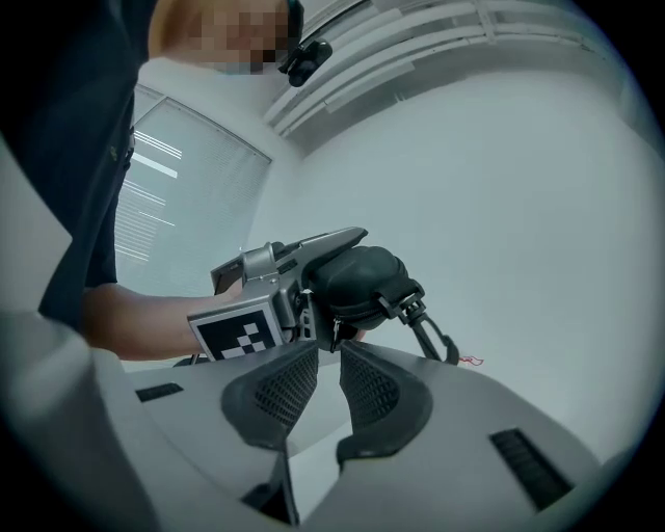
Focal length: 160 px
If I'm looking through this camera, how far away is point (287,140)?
55.7 in
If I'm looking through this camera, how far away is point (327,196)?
40.2 in
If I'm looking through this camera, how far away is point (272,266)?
5.0 in
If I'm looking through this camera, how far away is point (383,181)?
29.9 in
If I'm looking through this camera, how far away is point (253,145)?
44.1 in
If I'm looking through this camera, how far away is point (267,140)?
48.6 in
